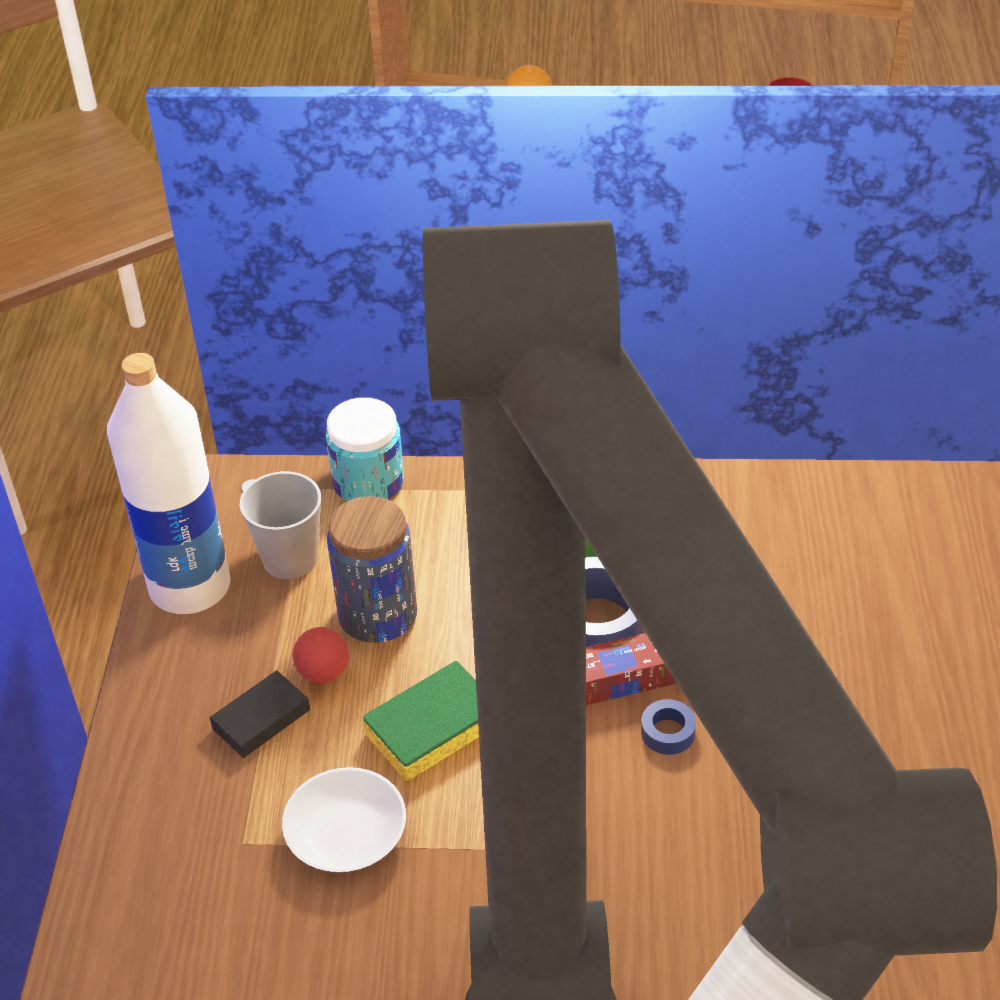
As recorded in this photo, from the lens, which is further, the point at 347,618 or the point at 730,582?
the point at 347,618

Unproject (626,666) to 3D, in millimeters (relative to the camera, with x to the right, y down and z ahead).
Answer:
(125, 165, 1694)

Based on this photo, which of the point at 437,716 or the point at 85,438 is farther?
the point at 85,438

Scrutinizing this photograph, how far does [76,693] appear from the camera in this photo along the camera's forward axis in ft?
8.361

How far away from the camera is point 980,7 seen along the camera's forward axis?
3.861m

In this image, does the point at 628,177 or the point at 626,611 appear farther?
the point at 628,177

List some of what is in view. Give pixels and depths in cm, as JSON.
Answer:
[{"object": "bottle", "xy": [167, 491], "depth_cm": 168.0}]

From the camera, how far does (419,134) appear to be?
196.0 cm

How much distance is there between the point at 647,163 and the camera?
6.479ft

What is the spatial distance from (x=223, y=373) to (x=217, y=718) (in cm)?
67.2

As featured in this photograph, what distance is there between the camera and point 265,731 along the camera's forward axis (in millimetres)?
1676

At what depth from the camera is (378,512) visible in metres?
1.707

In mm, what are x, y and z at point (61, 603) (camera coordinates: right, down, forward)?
(-685, 162, 2675)

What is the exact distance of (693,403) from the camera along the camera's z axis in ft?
7.336

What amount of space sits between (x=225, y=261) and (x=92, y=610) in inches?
30.97

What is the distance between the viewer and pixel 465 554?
1.857 meters

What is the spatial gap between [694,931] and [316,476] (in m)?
0.702

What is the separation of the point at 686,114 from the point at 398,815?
0.853 meters
